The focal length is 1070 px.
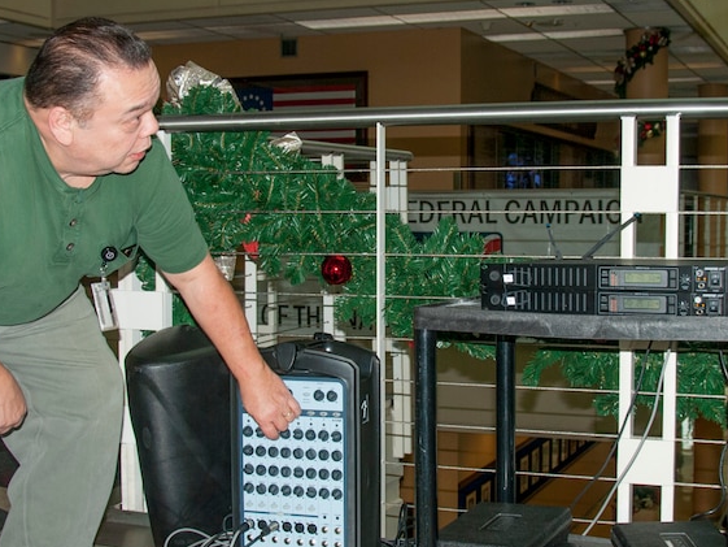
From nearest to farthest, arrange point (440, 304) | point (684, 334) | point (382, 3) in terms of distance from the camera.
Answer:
point (684, 334) → point (440, 304) → point (382, 3)

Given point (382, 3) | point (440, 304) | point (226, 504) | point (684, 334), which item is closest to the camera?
point (684, 334)

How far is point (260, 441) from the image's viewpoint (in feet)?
7.50

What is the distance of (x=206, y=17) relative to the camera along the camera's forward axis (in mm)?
10017

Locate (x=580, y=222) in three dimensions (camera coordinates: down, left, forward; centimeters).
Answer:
(-35, -149, 729)

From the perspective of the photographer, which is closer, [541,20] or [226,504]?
[226,504]

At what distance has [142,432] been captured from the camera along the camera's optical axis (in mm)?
2492

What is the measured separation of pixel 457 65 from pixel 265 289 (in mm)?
7093

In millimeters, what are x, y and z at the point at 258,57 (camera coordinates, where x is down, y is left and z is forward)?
(-2353, 1142, 11676)

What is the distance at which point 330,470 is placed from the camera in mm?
2216

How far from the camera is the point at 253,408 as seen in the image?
2175mm

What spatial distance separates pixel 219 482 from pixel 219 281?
0.60 meters

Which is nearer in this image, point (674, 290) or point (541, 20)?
point (674, 290)

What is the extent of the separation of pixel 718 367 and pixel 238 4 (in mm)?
7991

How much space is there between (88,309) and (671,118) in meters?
1.35

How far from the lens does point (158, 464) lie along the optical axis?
2.50 meters

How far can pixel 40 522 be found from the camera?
2.32 meters

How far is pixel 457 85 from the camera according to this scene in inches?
424

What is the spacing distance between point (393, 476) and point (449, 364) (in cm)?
301

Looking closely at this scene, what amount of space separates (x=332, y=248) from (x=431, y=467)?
4.28 feet

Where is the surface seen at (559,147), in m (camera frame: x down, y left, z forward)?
(-1.90, -2.96, 15.96)

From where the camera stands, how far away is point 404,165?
4.04 meters

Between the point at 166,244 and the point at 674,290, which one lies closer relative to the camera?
the point at 674,290
